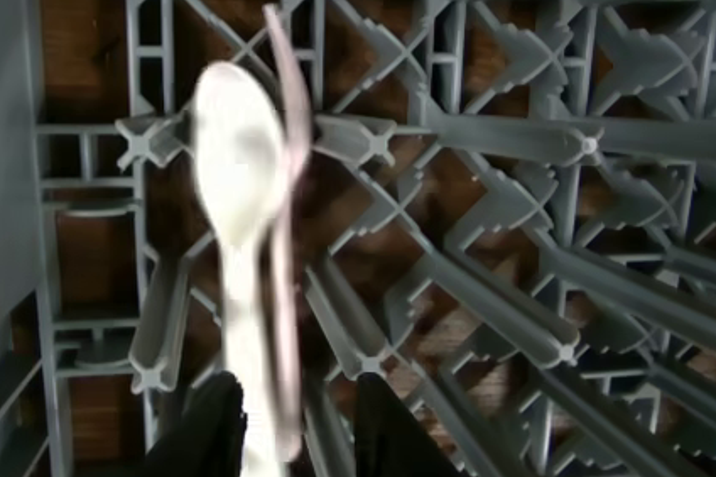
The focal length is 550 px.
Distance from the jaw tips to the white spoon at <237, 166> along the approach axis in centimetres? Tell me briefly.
Roughly 9.0cm.
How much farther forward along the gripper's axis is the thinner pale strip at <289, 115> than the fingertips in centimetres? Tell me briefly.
The thinner pale strip at <289, 115> is 9.9cm ahead.
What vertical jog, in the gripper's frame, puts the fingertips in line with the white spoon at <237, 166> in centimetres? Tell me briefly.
0.8cm up.
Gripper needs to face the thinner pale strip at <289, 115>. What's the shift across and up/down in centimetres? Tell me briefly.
Just 0.3cm to the left and 2.2cm up.
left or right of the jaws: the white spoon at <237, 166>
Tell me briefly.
From what I can see, left.
